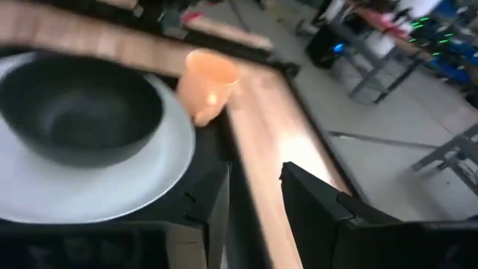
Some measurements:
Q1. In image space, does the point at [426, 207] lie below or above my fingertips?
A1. In the picture, the point at [426, 207] is below the fingertips.

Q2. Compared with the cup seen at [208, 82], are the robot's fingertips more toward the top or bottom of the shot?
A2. The robot's fingertips are nearer the bottom of the shot than the cup seen at [208, 82].

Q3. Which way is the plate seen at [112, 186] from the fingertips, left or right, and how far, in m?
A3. 0.149 metres left.

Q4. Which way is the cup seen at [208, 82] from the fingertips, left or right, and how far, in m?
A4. 0.051 metres left.

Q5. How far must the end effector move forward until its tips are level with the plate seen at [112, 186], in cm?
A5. 13.8 centimetres forward.

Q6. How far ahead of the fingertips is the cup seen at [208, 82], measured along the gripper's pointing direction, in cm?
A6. 26.2 centimetres from the fingertips.

